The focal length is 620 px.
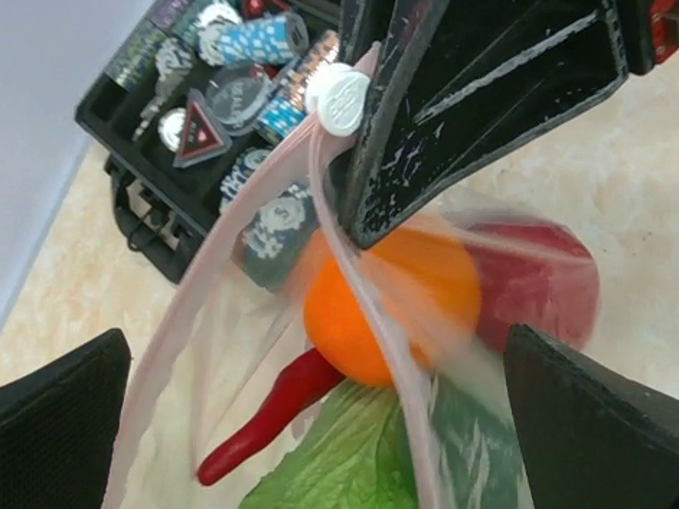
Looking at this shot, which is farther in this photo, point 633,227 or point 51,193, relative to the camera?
point 51,193

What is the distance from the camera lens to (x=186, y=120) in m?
0.551

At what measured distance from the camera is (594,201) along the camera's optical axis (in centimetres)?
43.4

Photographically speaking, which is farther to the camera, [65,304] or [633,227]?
[65,304]

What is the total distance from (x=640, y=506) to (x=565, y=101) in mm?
102

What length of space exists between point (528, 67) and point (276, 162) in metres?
0.067

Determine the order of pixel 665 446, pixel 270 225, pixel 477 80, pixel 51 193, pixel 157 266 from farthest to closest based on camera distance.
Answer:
pixel 51 193 → pixel 157 266 → pixel 270 225 → pixel 477 80 → pixel 665 446

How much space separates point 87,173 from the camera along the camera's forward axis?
2.209 ft

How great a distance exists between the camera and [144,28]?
0.603m

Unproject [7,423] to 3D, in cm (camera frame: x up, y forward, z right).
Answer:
(-2.4, 8.8, -4.8)

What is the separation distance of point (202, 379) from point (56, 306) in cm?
21.4

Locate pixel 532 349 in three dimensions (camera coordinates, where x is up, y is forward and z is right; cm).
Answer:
(-2.0, 13.1, 4.0)

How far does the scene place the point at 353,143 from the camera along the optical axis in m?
0.154

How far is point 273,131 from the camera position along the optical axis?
48.8cm

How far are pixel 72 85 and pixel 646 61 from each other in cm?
67.4

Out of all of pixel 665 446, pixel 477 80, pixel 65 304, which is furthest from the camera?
pixel 65 304

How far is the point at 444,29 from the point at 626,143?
34.8cm

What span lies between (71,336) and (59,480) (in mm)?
543

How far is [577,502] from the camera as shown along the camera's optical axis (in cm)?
10.8

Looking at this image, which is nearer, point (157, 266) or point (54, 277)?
point (157, 266)

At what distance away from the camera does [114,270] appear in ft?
1.989

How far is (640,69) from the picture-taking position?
0.496ft

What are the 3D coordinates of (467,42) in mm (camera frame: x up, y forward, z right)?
(49, 145, 29)
